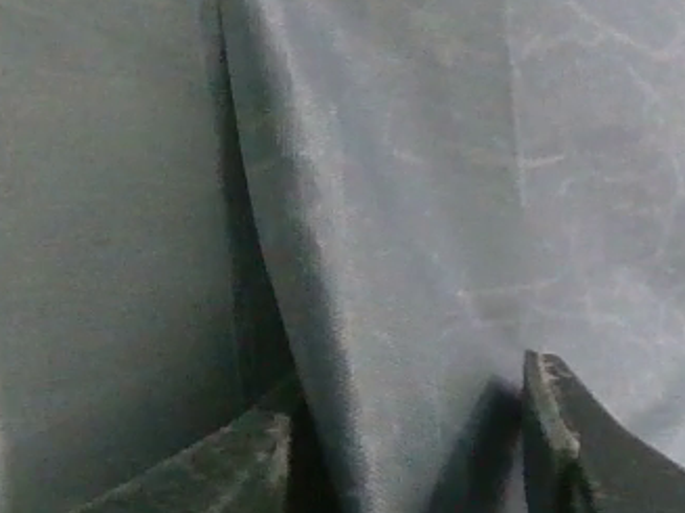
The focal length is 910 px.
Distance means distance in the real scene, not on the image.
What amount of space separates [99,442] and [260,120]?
0.205 ft

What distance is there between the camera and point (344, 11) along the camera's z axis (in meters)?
0.140

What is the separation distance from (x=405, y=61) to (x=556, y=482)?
76 mm

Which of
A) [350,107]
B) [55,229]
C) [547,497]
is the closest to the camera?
[547,497]

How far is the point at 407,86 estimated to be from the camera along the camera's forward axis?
0.469ft

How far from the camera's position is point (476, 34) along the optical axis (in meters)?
0.152

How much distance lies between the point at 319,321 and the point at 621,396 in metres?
0.069

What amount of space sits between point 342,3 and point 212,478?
78 millimetres

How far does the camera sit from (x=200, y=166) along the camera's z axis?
0.180m

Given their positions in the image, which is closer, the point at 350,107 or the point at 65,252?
the point at 350,107

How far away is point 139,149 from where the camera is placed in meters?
0.173

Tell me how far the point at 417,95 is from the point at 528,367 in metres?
0.046

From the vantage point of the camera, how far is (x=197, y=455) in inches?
3.96

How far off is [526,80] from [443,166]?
0.086 ft

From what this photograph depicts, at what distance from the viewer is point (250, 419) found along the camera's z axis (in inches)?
4.39

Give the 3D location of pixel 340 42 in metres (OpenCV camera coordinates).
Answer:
(0.000, -0.032, 0.138)

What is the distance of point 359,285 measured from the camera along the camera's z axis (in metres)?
0.126

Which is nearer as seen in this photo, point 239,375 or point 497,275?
point 497,275

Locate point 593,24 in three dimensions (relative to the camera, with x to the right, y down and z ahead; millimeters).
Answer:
(48, -44, 167)

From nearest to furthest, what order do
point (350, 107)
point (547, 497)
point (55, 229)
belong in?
point (547, 497) < point (350, 107) < point (55, 229)

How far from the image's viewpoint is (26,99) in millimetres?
163

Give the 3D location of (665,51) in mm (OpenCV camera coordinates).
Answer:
(67, -43, 181)

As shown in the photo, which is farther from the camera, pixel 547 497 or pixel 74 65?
pixel 74 65
